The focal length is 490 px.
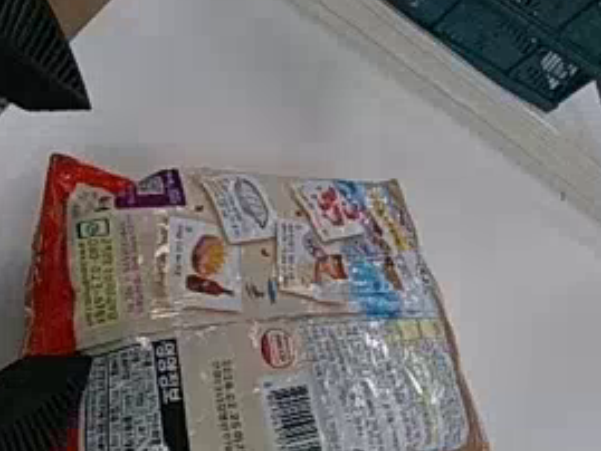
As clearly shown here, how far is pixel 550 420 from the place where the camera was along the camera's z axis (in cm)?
35.6

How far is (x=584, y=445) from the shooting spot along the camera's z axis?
1.188 feet

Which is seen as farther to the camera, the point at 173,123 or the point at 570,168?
the point at 570,168

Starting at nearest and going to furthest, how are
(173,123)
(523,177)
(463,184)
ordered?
(173,123) < (463,184) < (523,177)

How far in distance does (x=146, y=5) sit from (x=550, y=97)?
0.49m

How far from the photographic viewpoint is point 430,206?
0.40m

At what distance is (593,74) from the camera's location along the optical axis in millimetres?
576

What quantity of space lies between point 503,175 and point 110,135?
1.238 feet

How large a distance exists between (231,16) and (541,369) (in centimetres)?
36.1

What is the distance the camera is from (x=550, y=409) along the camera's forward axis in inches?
14.23

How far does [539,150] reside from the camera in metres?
0.51

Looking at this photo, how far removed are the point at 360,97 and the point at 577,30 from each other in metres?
0.28

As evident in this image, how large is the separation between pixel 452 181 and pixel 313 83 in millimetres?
150

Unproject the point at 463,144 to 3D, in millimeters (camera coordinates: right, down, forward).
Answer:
(154, -78, 476)

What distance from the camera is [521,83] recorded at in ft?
1.93

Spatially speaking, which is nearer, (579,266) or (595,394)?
(595,394)

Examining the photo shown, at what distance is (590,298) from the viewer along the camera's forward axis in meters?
0.47

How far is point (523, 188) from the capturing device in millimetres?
501

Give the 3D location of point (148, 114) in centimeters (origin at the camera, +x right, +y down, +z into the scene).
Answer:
(-9.3, -6.7, 28.9)

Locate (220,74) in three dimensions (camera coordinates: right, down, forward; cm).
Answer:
(-5.7, -10.7, 34.0)

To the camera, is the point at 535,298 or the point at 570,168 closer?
the point at 535,298

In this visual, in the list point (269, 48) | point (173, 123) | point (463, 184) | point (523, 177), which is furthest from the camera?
point (523, 177)

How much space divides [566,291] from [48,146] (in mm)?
436
